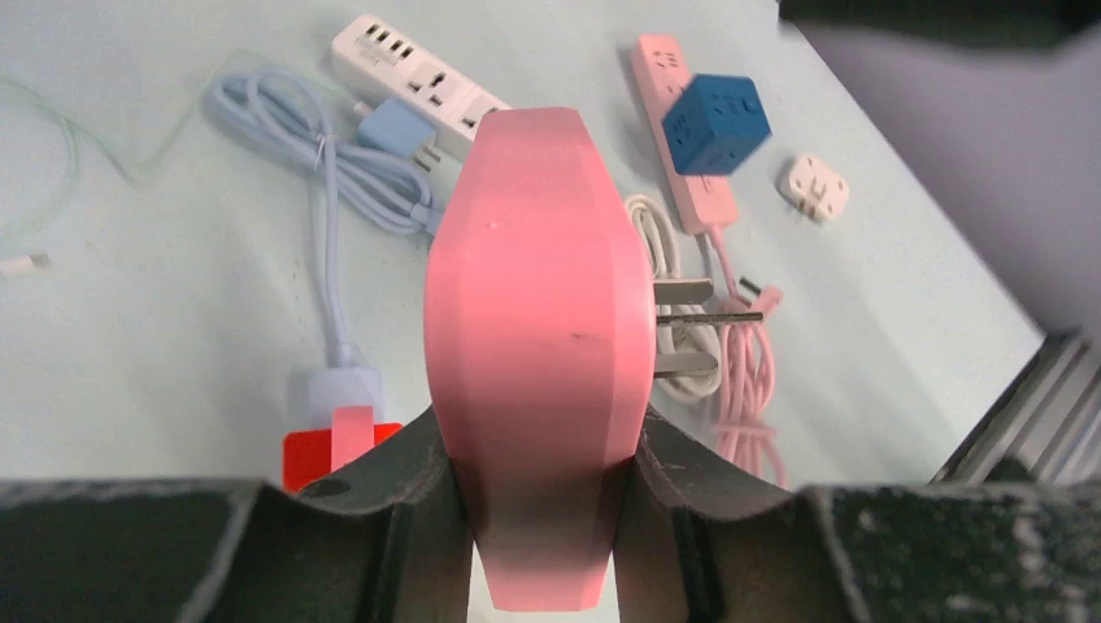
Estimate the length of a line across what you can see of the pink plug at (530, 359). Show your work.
Actual size: about 3.1 cm
Endpoints: (426, 359), (653, 359)
Apparent size = 653 - 426 = 227 px
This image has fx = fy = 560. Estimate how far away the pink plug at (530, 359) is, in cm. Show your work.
Depth = focal length * actual size / apparent size = 560 * 3.1 / 227 = 7.6 cm
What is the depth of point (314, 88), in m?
0.421
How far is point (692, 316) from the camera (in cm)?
42.7
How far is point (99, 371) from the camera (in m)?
0.328
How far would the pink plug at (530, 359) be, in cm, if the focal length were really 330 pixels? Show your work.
Depth = focal length * actual size / apparent size = 330 * 3.1 / 227 = 4.5 cm
